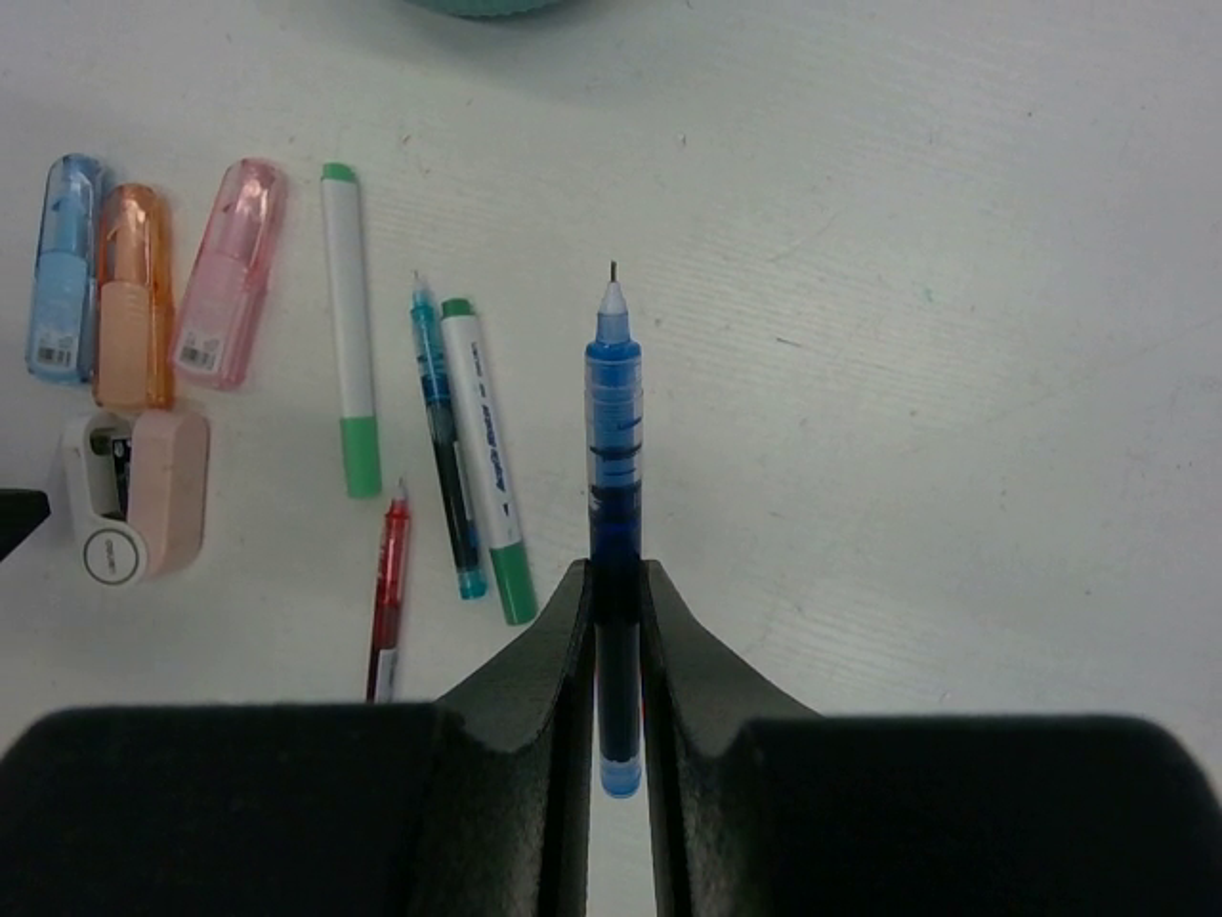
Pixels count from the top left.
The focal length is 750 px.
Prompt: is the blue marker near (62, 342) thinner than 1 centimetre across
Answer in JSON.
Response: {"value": false}

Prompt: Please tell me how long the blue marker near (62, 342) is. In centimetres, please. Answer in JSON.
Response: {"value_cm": 8.4}

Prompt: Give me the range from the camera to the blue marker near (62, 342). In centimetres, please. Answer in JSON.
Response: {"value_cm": 27.7}

